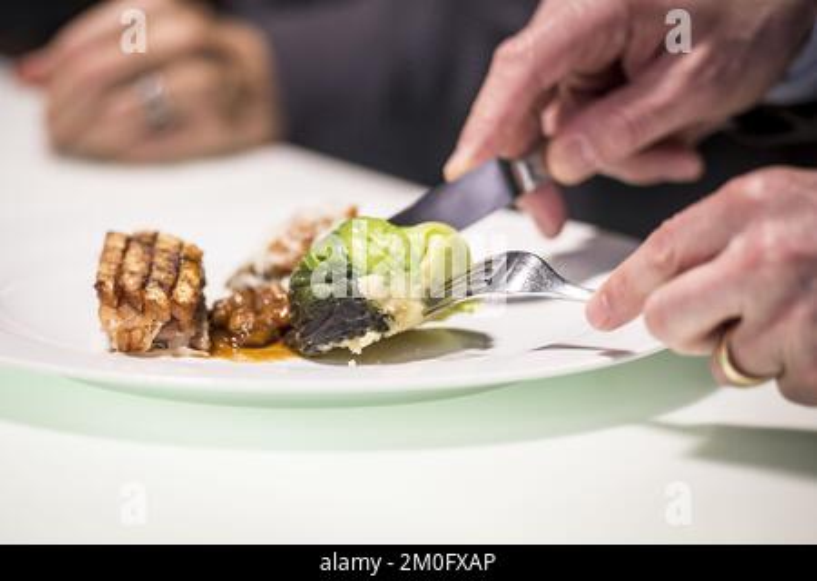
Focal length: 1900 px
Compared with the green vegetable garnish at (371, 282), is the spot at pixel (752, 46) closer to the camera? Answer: Nope.
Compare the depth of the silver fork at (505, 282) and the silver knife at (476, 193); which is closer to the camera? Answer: The silver fork.
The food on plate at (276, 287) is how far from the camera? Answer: Roughly 77.6 centimeters.
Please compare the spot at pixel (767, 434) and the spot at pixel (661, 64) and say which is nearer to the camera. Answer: The spot at pixel (767, 434).
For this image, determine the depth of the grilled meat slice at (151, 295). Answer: Roughly 73.3 centimeters.
